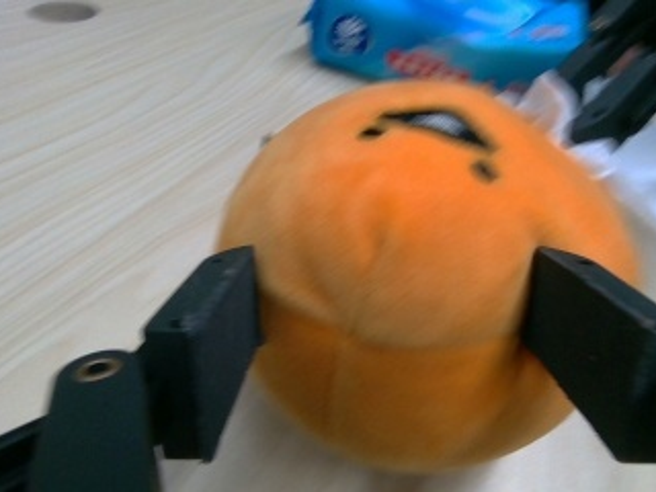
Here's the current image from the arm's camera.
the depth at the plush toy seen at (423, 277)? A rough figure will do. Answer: 3 inches.
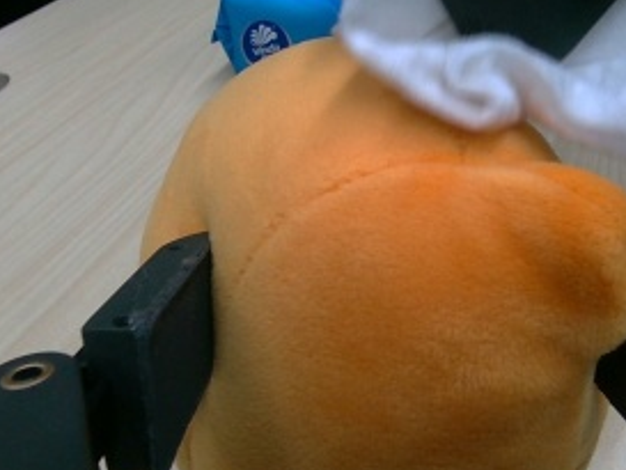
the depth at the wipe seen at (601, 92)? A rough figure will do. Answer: 3 inches.
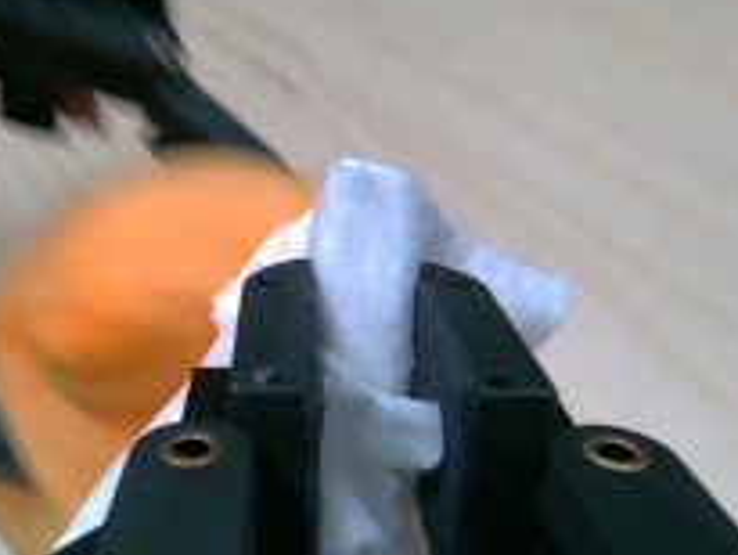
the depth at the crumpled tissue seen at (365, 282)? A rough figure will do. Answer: 4 inches.
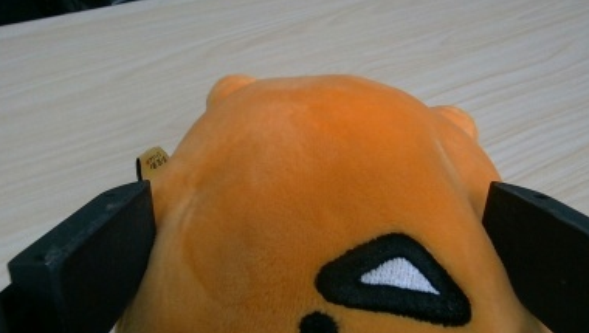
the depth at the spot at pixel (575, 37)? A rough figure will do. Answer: 12 inches.
